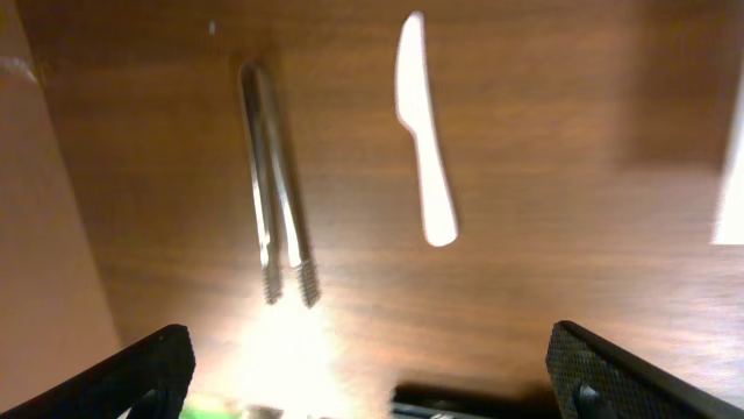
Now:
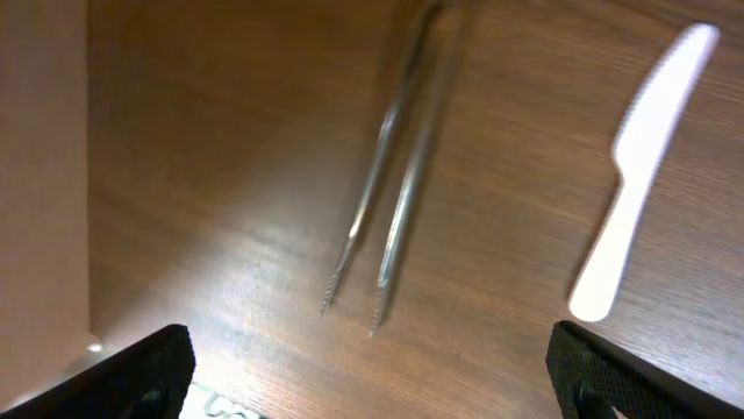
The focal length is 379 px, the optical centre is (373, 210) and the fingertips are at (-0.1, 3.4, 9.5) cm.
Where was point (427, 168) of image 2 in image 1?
[293, 173]
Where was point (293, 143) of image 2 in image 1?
[208, 188]
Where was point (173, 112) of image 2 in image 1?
[131, 194]
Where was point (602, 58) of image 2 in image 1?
[366, 59]
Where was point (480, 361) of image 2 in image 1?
[395, 305]
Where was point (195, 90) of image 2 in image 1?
[139, 174]
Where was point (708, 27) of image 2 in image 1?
[416, 13]
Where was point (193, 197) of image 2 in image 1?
[162, 250]
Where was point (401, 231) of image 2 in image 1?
[293, 222]
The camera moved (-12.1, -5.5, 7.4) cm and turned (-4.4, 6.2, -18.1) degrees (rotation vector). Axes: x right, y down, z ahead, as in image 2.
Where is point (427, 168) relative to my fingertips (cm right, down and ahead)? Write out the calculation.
Same point in image 1: (293, 173)
Lens distortion: small
With the camera's turn undone = (293, 173) rotated by (4.4, -6.2, 18.1) degrees = (269, 112)
Parallax in x = 269 − 427 = -158 px
Pixels from centre = 269 − 373 = -104 px
Depth = (focal length × move right − pixels from centre × move ahead) ÷ parallax = (379 × (-12.1) − (-104) × 7.4) ÷ (-158) = (-4585.9 − (-769.6)) ÷ (-158) = -3816.3 ÷ (-158) = 24.2 cm
Right of the camera = (x − centre x) × depth ÷ focal length = (427 − 373) × 24.2 ÷ 379 = 3.4 cm
Down from the camera = (y − centre y) × depth ÷ focal length = (168 − 210) × 24.2 ÷ 379 = -2.7 cm
Offset = (right, down, depth) − fingertips = (3.4, -2.7, 24.2) − (-0.1, 3.4, 9.5) = (3.5, -6.1, 14.7) cm
Between the fingers? no
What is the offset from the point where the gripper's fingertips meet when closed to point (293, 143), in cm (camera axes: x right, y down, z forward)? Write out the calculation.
Same point in image 1: (208, 188)
Lens distortion: small
With the camera's turn undone = (208, 188) rotated by (4.4, -6.2, 18.1) degrees = (176, 97)
Parallax in x = 176 − 293 = -117 px
Pixels from centre = 176 − 373 = -197 px
Depth = (focal length × move right − pixels from centre × move ahead) ÷ parallax = (379 × (-12.1) − (-197) × 7.4) ÷ (-117) = (-4585.9 − (-1457.8)) ÷ (-117) = -3128.1 ÷ (-117) = 26.7 cm
Right of the camera = (x − centre x) × depth ÷ focal length = (293 − 373) × 26.7 ÷ 379 = -5.6 cm
Down from the camera = (y − centre y) × depth ÷ focal length = (143 − 210) × 26.7 ÷ 379 = -4.7 cm
Offset = (right, down, depth) − fingertips = (-5.6, -4.7, 26.7) − (-0.1, 3.4, 9.5) = (-5.5, -8.1, 17.2) cm
Between the fingers? no
